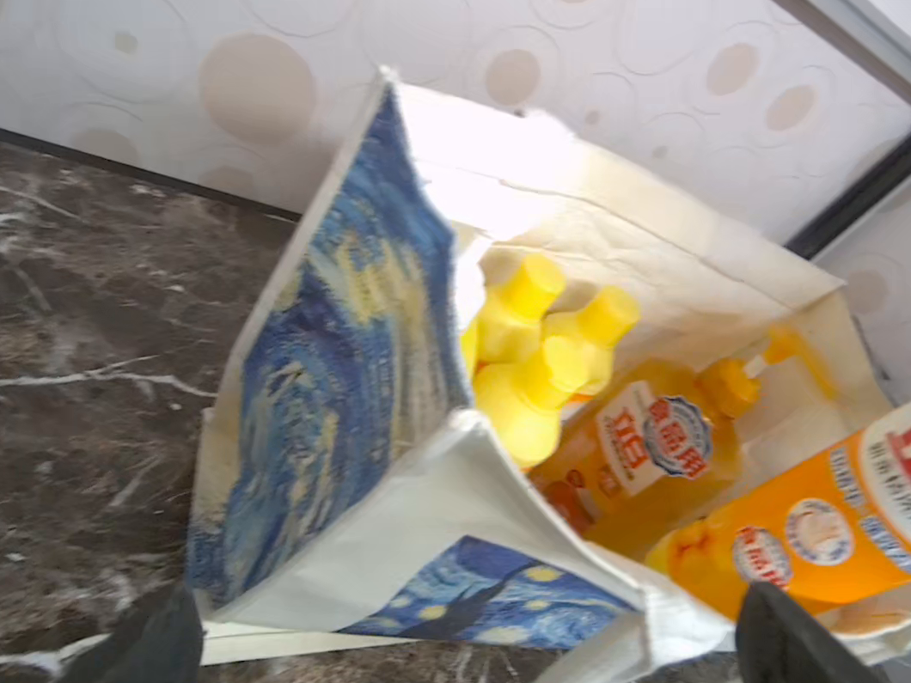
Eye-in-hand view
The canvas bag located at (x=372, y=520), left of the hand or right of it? left
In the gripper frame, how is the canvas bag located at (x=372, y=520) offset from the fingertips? 34 mm to the left, 76 mm down, 89 mm forward
